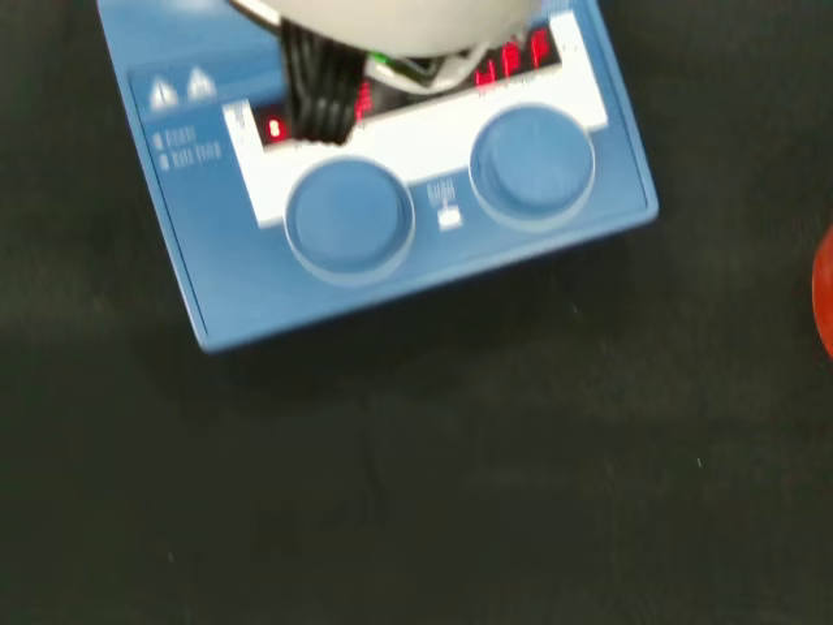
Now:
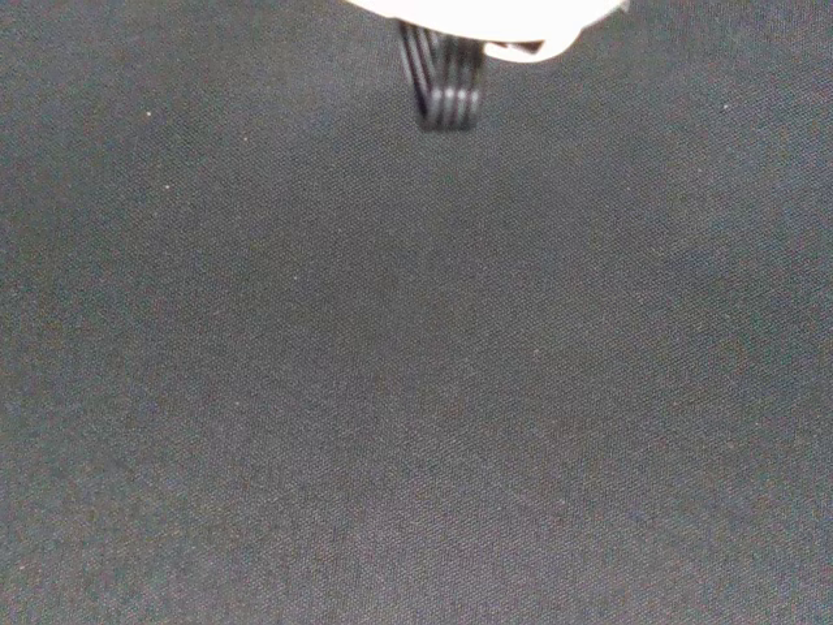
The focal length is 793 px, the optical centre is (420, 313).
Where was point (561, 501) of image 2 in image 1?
out of view
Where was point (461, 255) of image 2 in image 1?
out of view
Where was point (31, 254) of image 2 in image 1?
out of view
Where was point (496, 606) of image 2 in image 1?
out of view
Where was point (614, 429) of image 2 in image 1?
out of view
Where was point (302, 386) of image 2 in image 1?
out of view
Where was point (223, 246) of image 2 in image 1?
out of view
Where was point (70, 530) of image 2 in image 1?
out of view
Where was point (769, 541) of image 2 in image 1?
out of view
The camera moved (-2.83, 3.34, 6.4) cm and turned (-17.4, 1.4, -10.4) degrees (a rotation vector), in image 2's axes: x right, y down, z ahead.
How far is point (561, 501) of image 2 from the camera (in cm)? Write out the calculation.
Match in image 1: out of view, so can't triangulate
Estimated depth ≈ 19.3 cm
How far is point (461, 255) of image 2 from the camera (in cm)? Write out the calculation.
Match in image 1: out of view, so can't triangulate
Estimated depth ≈ 19.6 cm
